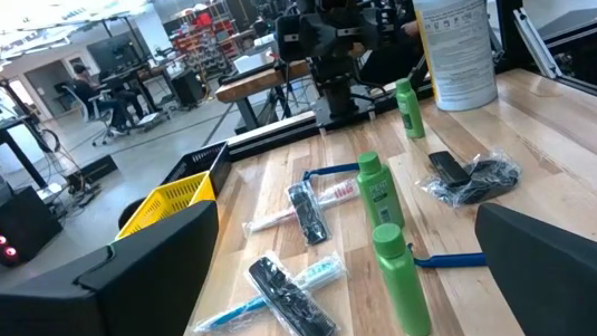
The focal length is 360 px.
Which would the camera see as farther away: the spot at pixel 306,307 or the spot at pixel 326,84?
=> the spot at pixel 326,84
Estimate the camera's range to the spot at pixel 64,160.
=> 4.30 m
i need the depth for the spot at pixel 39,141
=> 4.00 m
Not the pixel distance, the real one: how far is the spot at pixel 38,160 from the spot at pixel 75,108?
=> 1.26 m
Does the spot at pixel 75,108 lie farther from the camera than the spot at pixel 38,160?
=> yep
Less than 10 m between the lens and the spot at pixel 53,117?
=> yep
